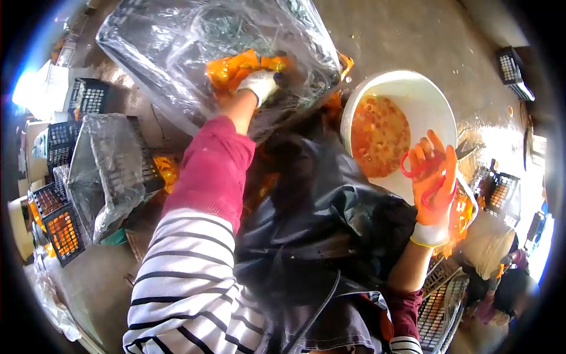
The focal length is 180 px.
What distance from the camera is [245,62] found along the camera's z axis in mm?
427

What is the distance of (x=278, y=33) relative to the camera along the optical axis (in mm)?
361

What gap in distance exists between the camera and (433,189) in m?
0.227

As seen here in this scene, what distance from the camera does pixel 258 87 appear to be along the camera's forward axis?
35.7 centimetres

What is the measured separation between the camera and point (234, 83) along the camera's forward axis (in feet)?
1.477

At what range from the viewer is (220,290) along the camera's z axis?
106mm

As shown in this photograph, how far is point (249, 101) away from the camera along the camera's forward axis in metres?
0.320

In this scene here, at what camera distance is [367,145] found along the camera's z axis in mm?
533

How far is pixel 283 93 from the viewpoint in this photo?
43.9 cm

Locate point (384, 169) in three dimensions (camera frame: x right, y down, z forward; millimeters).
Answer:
(334, -11, 543)

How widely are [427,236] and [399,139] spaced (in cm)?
38.9

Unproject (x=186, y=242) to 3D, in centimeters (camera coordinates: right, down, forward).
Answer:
(-8.3, 6.0, 12.9)

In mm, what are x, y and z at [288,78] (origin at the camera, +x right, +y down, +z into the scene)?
(13, -257, 453)
